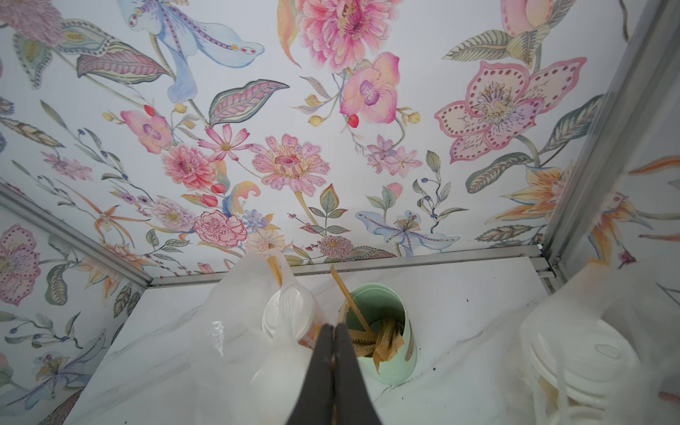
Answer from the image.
What's the distance from my viewpoint to the point at [120, 361]?
Options: 25.6 inches | 43.0 inches | 15.3 inches | 9.1 inches
25.6 inches
What's the spatial distance between the point at [89, 75] and the point at [387, 406]?
Options: 55.3 inches | 28.0 inches
28.0 inches
If you measured from the camera, how much farther would the point at [421, 370] be than the point at [555, 75]?
Options: 9.0 inches | 2.2 inches | 4.4 inches
4.4 inches
does the camera sit more than 30 inches from the point at [387, 406]
Options: Yes | No
No
How far do you reckon the point at [242, 34] is from the point at [421, 287]?
Options: 21.0 inches | 10.2 inches
21.0 inches
Please report the distance between the lens and the point at [421, 287].
Options: 20.3 inches | 9.9 inches
20.3 inches
